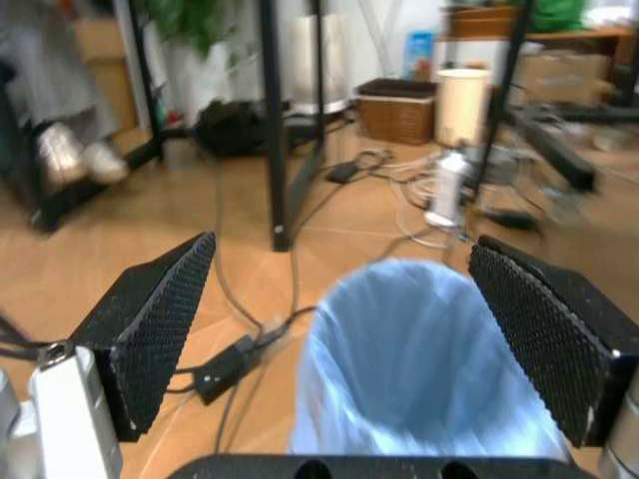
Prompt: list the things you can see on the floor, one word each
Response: bin, cables, basket, bottle

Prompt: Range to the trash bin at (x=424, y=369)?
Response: The depth is 0.44 m.

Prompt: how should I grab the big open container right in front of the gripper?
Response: Pinch its rim gently, one finger inside.

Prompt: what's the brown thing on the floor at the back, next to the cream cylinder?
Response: It looks like a brown woven basket.

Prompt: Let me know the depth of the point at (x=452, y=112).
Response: The camera is 1.61 m from the point at (x=452, y=112).

